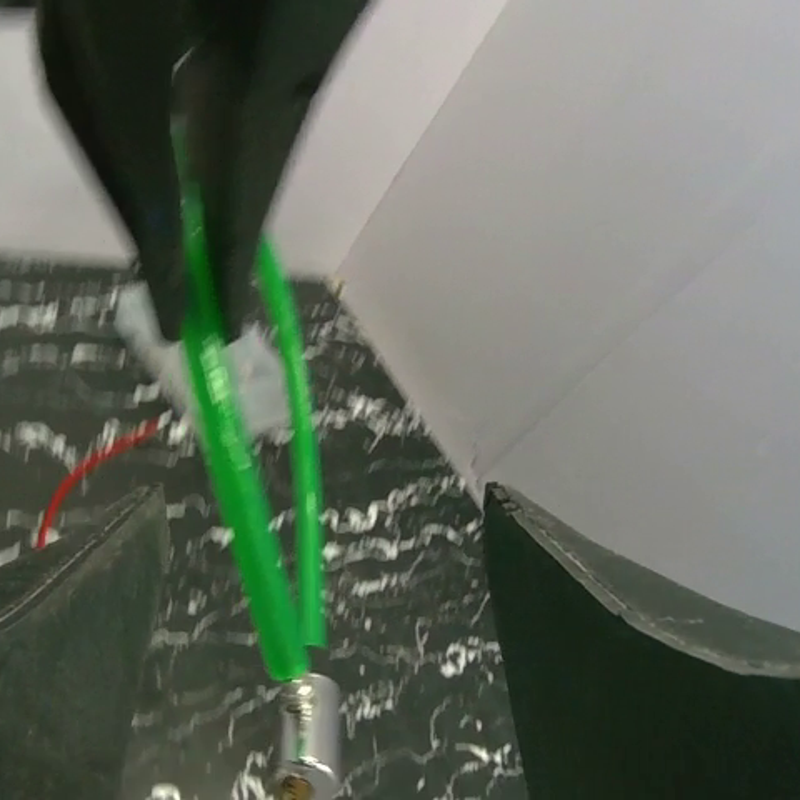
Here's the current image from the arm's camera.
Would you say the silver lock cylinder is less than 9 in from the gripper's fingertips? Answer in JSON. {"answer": true}
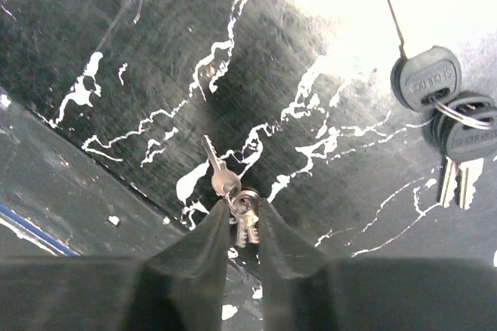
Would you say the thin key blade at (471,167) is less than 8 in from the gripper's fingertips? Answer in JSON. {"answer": true}
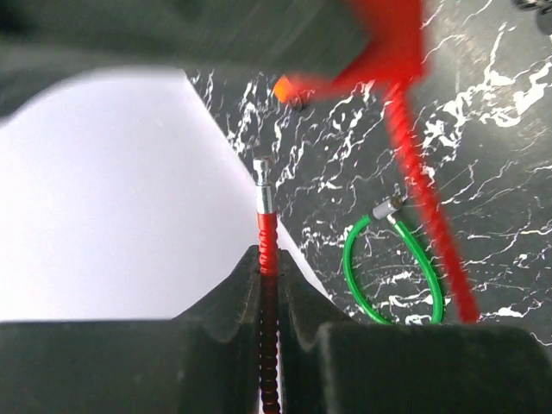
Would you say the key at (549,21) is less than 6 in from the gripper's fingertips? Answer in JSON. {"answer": false}
